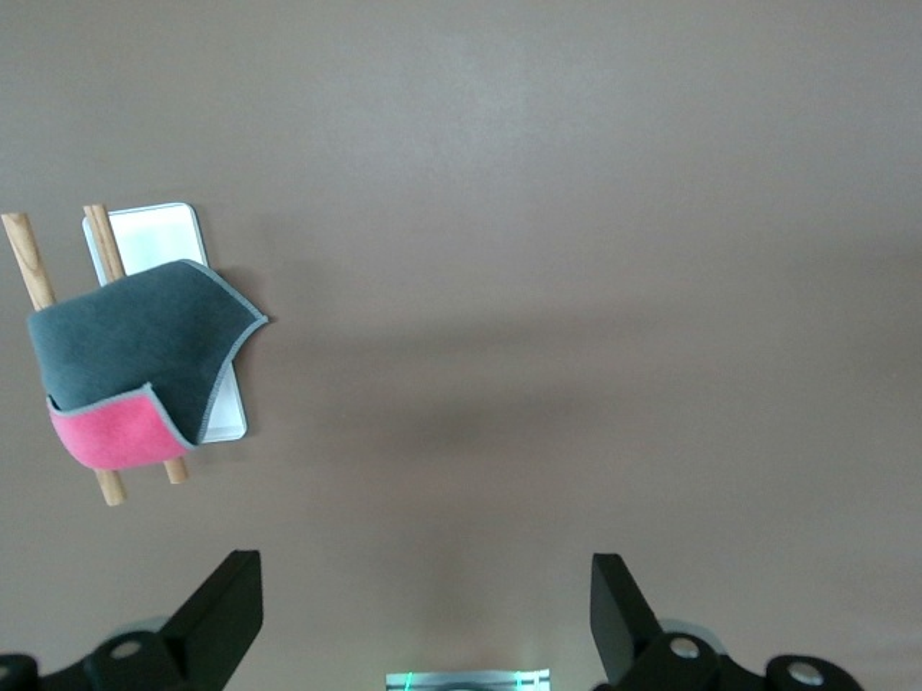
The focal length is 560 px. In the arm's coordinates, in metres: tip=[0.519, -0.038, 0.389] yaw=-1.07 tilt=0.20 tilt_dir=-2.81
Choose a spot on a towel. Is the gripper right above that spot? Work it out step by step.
Towel: pixel (137, 339)
Where the gripper would land: (468, 300)
Error right in the image ≈ -0.257 m
Error up in the image ≈ -0.004 m
Image right, in the arm's axes = (cos(yaw), sin(yaw)) = (cos(-1.07), sin(-1.07)) = (0.480, -0.877)
Image up, in the arm's axes = (-sin(yaw), cos(yaw)) = (0.877, 0.480)
Move = error right × image right + error up × image up = -0.257 × (0.480, -0.877) + (-0.004) × (0.877, 0.480) = (-0.127, 0.223) m
Target = tip + move = (0.519, -0.038) + (-0.127, 0.223) = (0.392, 0.185) m
Length of the move = √((-0.127)² + 0.223²) = 0.257 m
Lined up (within 0.02 m)? 0.257 ≥ 0.02, so no
